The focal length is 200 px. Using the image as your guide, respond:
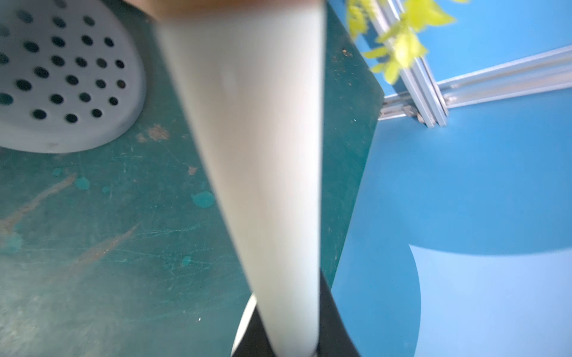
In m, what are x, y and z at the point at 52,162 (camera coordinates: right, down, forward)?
(-0.159, -0.002, 0.136)

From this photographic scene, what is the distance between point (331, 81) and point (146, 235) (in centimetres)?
30.1

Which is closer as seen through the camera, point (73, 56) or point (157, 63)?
point (73, 56)

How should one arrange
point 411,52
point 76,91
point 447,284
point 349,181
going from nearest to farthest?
point 411,52 → point 76,91 → point 447,284 → point 349,181

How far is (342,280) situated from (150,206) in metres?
0.306

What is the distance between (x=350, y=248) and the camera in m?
0.353

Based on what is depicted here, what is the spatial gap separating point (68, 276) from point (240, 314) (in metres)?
0.153

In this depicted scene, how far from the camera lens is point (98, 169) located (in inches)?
5.91

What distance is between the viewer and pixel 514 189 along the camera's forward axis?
0.250 metres

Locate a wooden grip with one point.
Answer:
(232, 6)

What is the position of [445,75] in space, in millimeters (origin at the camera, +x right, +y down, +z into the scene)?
(270, -144, 340)

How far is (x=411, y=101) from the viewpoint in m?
0.388

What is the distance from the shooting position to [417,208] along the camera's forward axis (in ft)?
1.040

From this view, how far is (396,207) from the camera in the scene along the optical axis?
338 millimetres

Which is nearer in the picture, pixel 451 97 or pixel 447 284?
pixel 447 284

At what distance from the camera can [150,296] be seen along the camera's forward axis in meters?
0.170

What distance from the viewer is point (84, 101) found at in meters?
0.142

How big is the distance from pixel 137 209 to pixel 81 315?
0.245 ft
